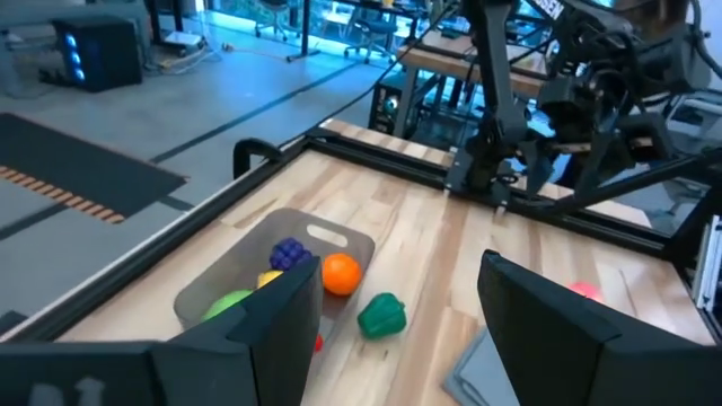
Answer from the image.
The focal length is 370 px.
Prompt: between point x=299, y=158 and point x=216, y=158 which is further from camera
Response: point x=216, y=158

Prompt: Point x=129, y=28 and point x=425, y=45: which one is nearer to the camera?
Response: point x=425, y=45

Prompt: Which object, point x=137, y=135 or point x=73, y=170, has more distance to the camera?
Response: point x=137, y=135

